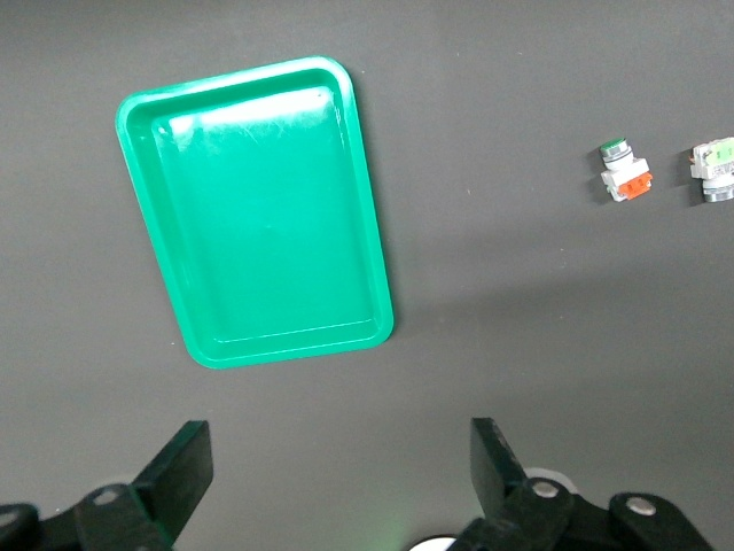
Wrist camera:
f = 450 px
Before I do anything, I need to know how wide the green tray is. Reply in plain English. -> The width of the green tray is 0.265 m.
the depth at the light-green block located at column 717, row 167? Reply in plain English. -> The z-distance from the camera to the light-green block located at column 717, row 167 is 0.463 m.
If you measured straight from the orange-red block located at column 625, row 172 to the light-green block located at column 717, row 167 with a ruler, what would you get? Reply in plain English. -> The vector from the orange-red block located at column 625, row 172 to the light-green block located at column 717, row 167 has a length of 0.092 m.
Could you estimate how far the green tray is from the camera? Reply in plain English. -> The distance between the lens and the green tray is 0.535 m.
